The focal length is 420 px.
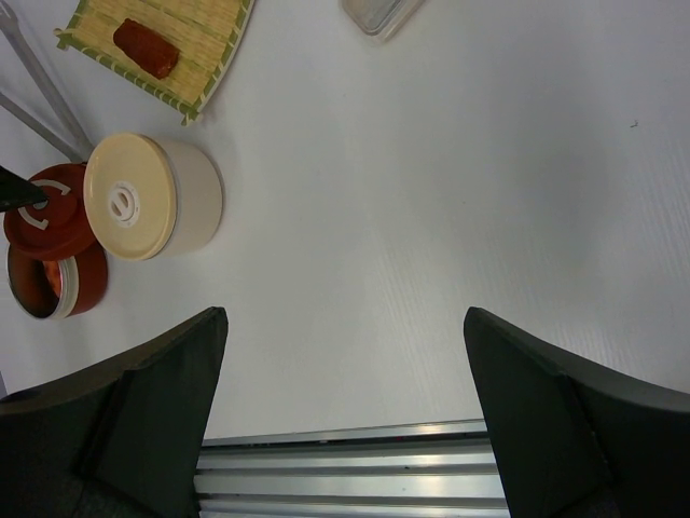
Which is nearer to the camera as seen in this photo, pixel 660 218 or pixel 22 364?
pixel 660 218

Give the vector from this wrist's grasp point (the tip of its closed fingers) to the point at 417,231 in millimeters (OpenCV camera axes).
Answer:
(57, -45, 190)

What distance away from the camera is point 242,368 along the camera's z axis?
1.434 ft

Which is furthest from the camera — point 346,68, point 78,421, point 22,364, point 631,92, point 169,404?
point 22,364

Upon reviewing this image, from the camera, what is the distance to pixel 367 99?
1.122ft

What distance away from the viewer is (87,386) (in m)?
0.080

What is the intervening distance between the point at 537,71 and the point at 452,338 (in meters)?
0.204

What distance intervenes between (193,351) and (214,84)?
33.6cm

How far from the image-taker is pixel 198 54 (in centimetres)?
39.8

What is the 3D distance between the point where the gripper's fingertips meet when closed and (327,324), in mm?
240

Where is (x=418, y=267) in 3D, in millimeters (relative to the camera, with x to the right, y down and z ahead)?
(56, 3, 343)

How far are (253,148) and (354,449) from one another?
0.978ft

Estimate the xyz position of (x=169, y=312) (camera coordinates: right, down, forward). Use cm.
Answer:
(-20.1, 5.4, 47.0)

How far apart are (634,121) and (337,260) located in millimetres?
237

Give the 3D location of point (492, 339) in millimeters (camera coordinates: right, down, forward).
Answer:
(41, 22, 122)

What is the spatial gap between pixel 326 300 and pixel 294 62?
211 millimetres

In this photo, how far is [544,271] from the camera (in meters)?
0.303

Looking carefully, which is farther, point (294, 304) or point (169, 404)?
point (294, 304)

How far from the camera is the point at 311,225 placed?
0.380m

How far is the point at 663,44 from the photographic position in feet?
0.848

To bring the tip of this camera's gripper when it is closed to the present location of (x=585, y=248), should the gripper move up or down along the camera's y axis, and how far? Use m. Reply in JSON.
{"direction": "up", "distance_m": 0.030}

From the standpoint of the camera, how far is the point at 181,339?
11.1cm

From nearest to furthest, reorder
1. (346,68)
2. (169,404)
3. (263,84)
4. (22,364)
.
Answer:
1. (169,404)
2. (346,68)
3. (263,84)
4. (22,364)

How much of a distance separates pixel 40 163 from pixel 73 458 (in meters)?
0.607

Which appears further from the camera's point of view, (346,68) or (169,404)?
(346,68)

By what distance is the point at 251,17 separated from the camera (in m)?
0.376

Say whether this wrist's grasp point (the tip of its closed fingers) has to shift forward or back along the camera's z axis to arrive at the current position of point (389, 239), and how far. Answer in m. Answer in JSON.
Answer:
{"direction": "forward", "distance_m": 0.201}
